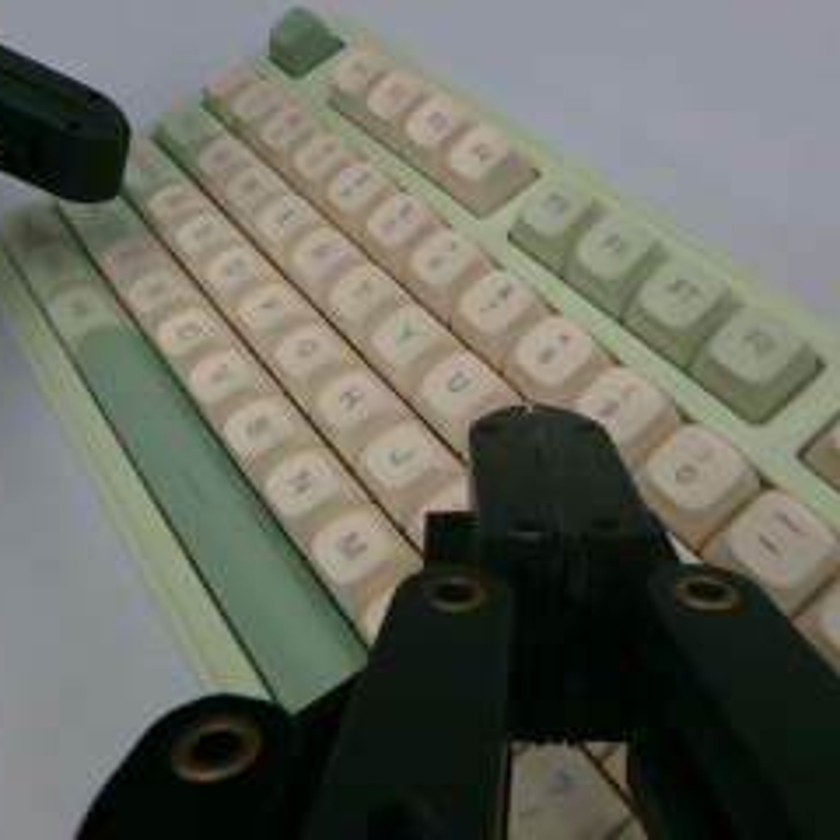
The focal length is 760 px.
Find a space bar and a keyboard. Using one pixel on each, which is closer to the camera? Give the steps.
Space bar: pixel (281, 614), depth ≈ 14.1 cm
Keyboard: pixel (355, 274), depth ≈ 18.0 cm
Comparison: 14.1 < 18.0
Answer: space bar
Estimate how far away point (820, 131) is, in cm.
22.3
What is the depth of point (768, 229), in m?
0.206
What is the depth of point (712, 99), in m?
0.240
